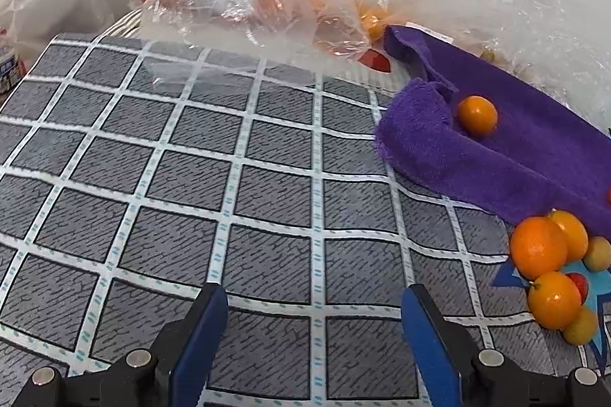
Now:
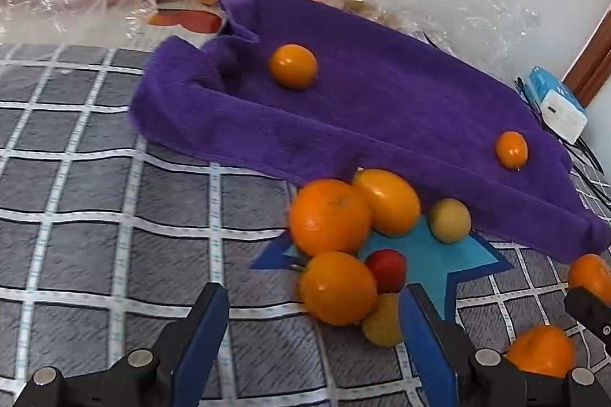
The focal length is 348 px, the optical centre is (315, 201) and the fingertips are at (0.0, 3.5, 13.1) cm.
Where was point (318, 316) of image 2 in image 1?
[542, 322]
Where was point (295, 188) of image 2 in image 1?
[504, 222]
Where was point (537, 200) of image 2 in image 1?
out of view
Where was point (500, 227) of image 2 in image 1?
out of view
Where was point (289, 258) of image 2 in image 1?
[516, 278]
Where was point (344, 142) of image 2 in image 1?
[547, 188]
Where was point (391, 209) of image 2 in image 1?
[574, 242]
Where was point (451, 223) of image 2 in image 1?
[601, 256]
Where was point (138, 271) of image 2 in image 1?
[420, 287]
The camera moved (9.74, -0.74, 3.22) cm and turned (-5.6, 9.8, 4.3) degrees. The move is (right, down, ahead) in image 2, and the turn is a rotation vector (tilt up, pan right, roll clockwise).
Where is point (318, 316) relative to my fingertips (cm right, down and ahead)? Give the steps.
In image 1: (542, 322)
Lens distortion: too large to triangulate
Estimated depth ≈ 13.5 cm
Right of the camera = (x - centre x) * depth / focal length = (318 - 315) * 13.5 / 348 = 0.1 cm
Down from the camera = (y - centre y) * depth / focal length = (316 - 201) * 13.5 / 348 = 4.5 cm
Offset = (right, down, depth) - fingertips = (0.1, 4.5, 13.5) - (0.0, 3.5, 13.1) = (0.1, 1.0, 0.4) cm
Between the fingers? maybe
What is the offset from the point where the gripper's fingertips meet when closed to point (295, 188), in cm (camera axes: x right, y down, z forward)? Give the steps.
In image 1: (504, 222)
Lens distortion: too large to triangulate
Estimated depth ≈ 18.8 cm
Right of the camera = (x - centre x) * depth / focal length = (295 - 315) * 18.8 / 348 = -1.1 cm
Down from the camera = (y - centre y) * depth / focal length = (188 - 201) * 18.8 / 348 = -0.7 cm
Offset = (right, down, depth) - fingertips = (-1.1, -0.7, 18.8) - (0.0, 3.5, 13.1) = (-1.1, -4.2, 5.7) cm
Between the fingers? no
